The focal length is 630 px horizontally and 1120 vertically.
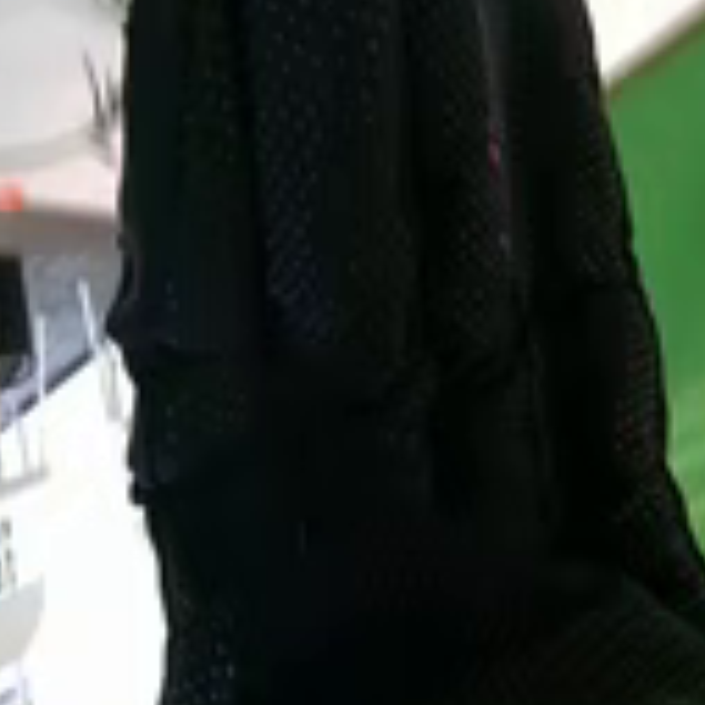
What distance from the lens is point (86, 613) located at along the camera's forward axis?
10.595 feet

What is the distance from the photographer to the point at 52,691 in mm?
3316

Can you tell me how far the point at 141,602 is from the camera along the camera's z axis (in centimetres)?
310.3

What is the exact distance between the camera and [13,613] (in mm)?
2630

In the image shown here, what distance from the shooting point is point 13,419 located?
10.816 ft
